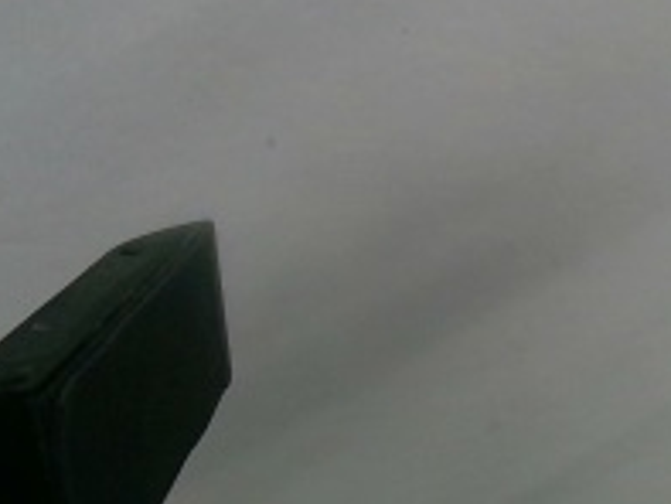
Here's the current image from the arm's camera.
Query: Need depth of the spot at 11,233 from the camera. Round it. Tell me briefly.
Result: That's 6 inches.
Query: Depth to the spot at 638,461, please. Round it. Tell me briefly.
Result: Estimated at 6 inches.
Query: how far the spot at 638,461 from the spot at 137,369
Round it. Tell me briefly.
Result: That's roughly 5 inches.
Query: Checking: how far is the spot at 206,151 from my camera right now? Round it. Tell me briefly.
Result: Maybe 6 inches.
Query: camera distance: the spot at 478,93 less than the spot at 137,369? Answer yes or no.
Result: no
